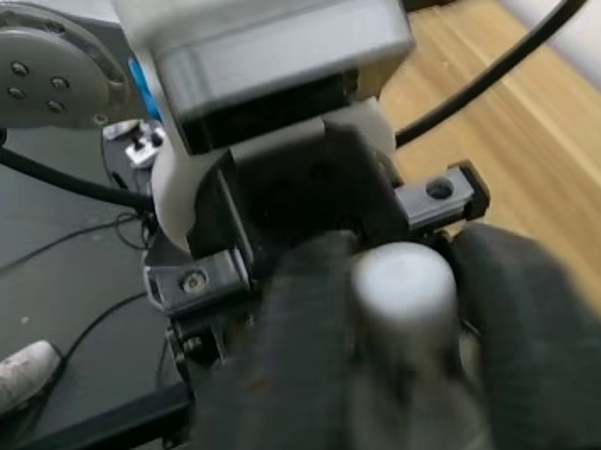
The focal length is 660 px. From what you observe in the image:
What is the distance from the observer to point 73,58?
0.20 meters

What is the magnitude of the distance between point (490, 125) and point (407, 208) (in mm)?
339

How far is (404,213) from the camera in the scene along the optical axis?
0.13 meters

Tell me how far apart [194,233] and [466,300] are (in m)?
0.08

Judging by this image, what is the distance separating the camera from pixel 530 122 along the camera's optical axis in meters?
0.44

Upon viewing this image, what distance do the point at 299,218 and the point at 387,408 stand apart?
0.166 feet

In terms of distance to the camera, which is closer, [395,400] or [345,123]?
[395,400]

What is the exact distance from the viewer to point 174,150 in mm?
140

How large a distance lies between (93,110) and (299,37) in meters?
0.13

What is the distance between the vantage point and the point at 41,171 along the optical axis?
233 millimetres

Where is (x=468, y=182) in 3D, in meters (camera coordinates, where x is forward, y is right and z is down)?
(0.133, 0.035, -0.008)

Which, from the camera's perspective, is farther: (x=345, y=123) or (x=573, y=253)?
(x=573, y=253)

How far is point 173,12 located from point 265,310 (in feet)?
0.16

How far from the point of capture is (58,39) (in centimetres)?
19.8

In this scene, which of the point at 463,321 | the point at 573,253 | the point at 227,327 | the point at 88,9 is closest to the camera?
the point at 463,321

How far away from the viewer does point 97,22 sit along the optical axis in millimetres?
195

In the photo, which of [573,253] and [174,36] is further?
[573,253]

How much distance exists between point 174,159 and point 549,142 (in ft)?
1.12

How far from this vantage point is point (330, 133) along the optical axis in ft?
0.44

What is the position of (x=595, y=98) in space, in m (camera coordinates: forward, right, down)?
(0.442, 0.208, -0.088)

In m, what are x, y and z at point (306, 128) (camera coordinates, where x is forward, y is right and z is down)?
(0.133, 0.001, -0.019)

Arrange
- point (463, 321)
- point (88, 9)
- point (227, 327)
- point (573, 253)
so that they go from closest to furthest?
point (463, 321) < point (227, 327) < point (88, 9) < point (573, 253)

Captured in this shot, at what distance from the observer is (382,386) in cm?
9.2
